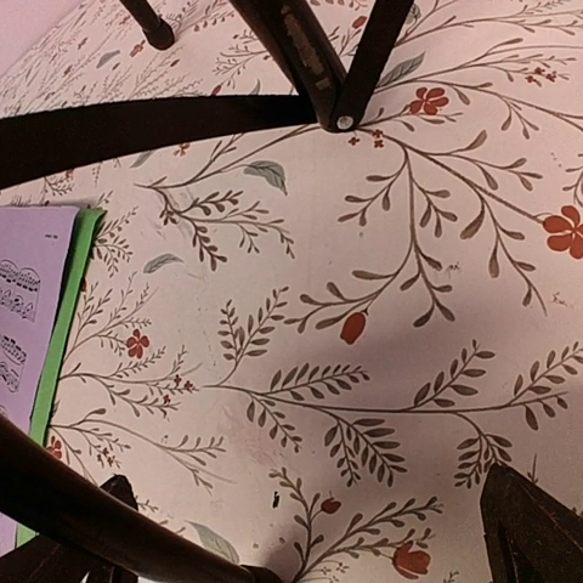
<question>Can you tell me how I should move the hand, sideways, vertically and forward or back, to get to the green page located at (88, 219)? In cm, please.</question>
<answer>Left: 12.8 cm; up: 3.2 cm; forward: 15.0 cm.</answer>
